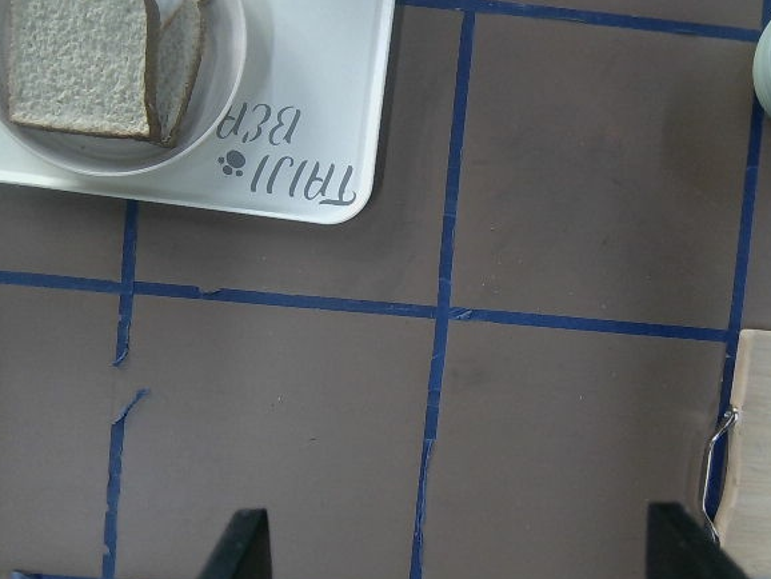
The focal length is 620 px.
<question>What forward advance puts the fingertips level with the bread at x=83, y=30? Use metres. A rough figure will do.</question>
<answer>Close to 0.29 m.</answer>
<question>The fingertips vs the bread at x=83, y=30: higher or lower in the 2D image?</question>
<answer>In the 2D image, the fingertips appear lower than the bread at x=83, y=30.</answer>
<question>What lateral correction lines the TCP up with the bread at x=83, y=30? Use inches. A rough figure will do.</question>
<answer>For the bread at x=83, y=30: 9 in to the left.</answer>
